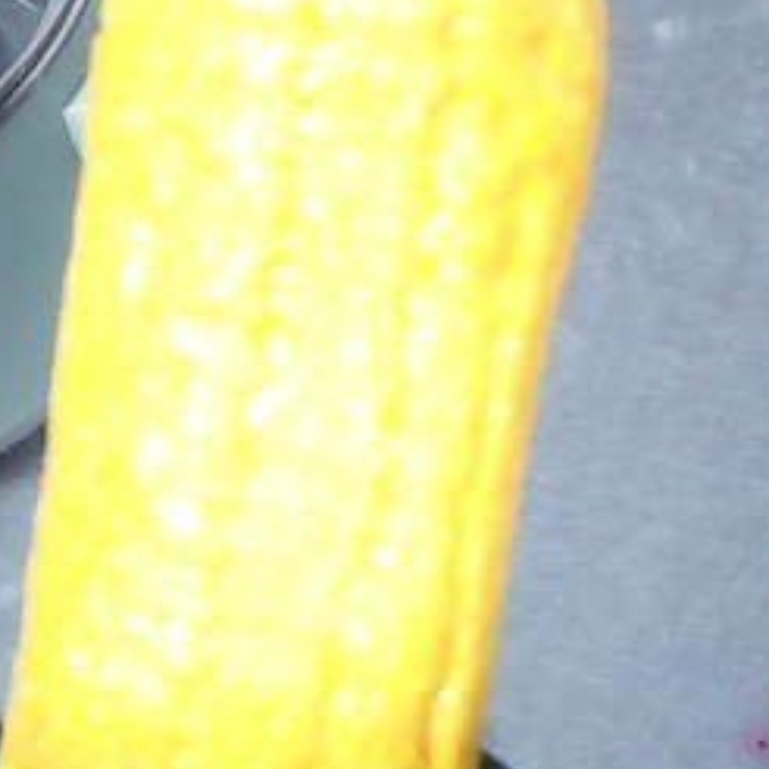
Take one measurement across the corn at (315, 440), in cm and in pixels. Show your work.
Physical size ~ 3.9 cm
Endpoints: (50, 404), (524, 469)
Size in the image = sqrt((524 - 50)**2 + (469 - 404)**2) = 478 px
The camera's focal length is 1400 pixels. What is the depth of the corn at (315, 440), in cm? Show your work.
Depth = focal length * physical size / size in the image = 1400 * 3.9 / 478 = 11.4 cm
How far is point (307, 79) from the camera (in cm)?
10.6
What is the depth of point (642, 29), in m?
0.520
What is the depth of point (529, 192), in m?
0.107
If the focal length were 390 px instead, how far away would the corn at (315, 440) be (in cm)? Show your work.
Depth = focal length * physical size / size in the image = 390 * 3.9 / 478 = 3.2 cm
